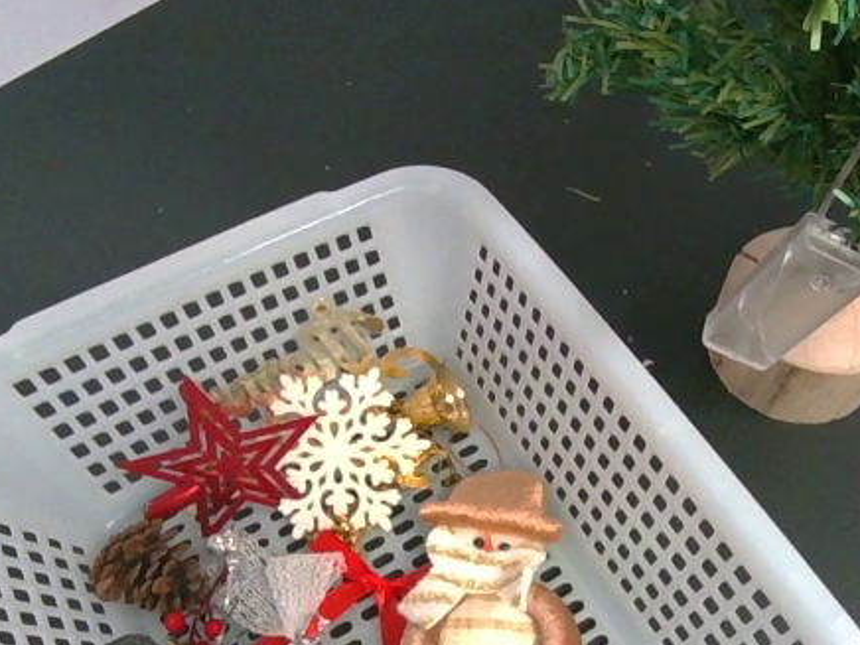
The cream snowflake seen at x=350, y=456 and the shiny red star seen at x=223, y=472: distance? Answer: As the crow flies, the cream snowflake seen at x=350, y=456 to the shiny red star seen at x=223, y=472 is 2.3 inches.
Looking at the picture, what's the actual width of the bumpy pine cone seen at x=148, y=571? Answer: Width-wise, the bumpy pine cone seen at x=148, y=571 comes in at 1.8 inches.
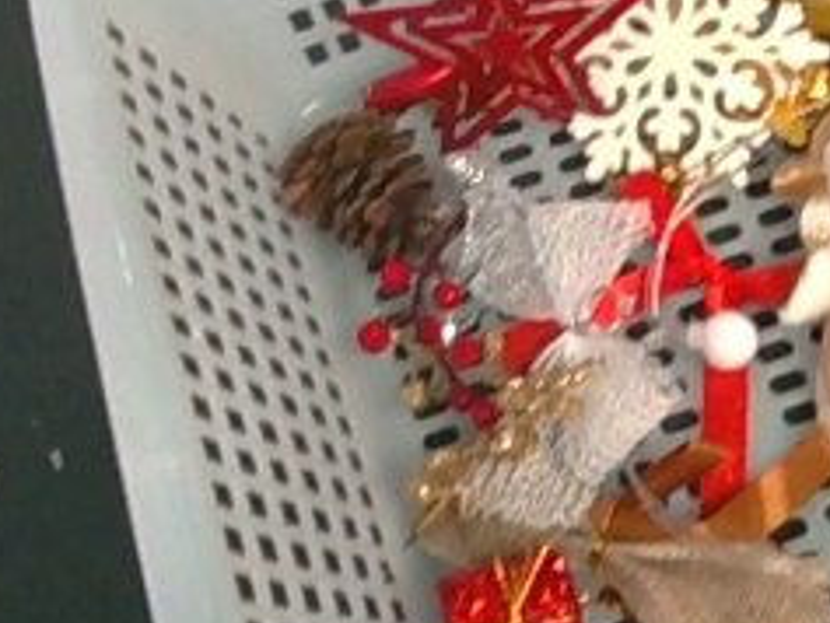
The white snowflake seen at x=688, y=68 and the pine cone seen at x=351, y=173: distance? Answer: As the crow flies, the white snowflake seen at x=688, y=68 to the pine cone seen at x=351, y=173 is 4.0 inches.
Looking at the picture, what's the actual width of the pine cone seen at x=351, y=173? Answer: Width-wise, the pine cone seen at x=351, y=173 comes in at 1.8 inches.
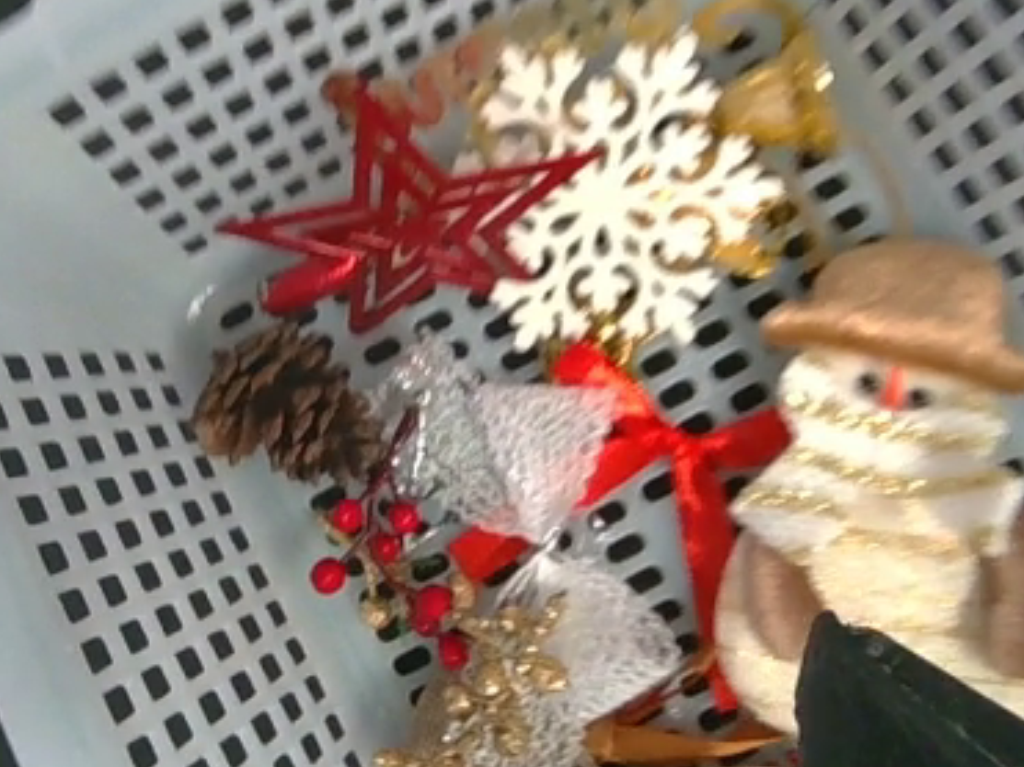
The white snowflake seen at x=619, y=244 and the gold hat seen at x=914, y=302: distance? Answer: As the crow flies, the white snowflake seen at x=619, y=244 to the gold hat seen at x=914, y=302 is 2.9 inches.
